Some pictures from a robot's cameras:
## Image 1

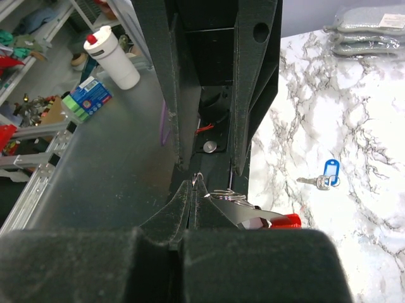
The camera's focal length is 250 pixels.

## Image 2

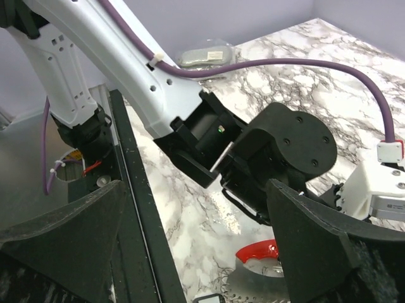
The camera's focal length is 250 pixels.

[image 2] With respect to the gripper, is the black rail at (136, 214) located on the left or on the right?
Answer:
Left, as far as I can tell.
